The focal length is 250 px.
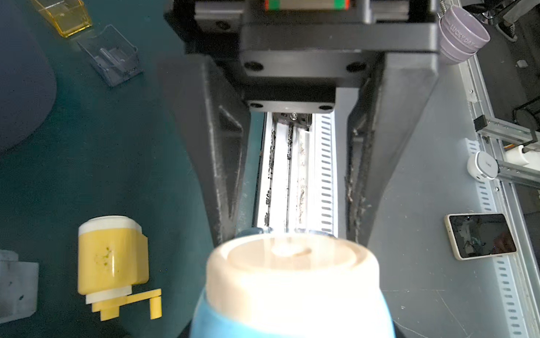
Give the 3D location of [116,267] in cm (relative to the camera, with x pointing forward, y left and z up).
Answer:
(23.3, 13.9, -8.4)

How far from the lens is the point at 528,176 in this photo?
0.51 metres

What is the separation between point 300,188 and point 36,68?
358mm

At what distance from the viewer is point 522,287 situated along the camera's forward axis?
425 millimetres

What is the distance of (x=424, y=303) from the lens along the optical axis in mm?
367

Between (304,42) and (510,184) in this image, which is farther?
(510,184)

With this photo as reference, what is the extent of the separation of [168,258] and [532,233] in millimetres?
780

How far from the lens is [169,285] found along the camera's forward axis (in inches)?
12.08

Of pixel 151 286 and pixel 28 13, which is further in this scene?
pixel 28 13

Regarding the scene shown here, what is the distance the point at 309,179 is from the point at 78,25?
0.41 m

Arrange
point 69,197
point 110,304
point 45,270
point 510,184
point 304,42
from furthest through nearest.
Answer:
point 510,184 → point 69,197 → point 45,270 → point 110,304 → point 304,42

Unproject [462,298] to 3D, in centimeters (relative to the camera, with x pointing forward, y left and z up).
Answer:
(38.6, -32.8, -20.6)

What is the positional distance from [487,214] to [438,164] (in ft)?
0.42

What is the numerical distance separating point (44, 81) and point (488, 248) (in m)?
0.73

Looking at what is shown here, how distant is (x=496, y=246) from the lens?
0.43 meters

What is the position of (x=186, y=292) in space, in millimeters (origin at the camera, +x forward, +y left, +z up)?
(308, 103, -144)

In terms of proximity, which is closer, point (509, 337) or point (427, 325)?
point (427, 325)

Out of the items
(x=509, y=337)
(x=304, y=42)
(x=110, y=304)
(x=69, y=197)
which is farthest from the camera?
(x=509, y=337)

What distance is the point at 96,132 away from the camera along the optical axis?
0.35m

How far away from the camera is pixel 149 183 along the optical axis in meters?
0.34

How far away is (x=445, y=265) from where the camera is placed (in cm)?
40.3

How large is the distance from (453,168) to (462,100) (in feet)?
0.67

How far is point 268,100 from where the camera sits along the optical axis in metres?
0.14
